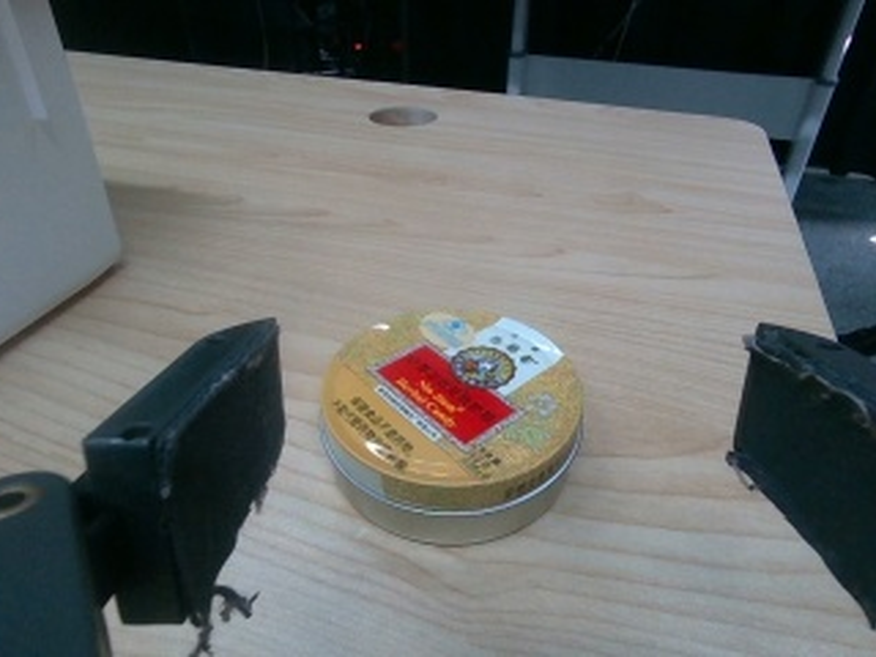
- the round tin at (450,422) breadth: 6.4 cm.
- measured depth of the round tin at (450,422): 14.9 cm.
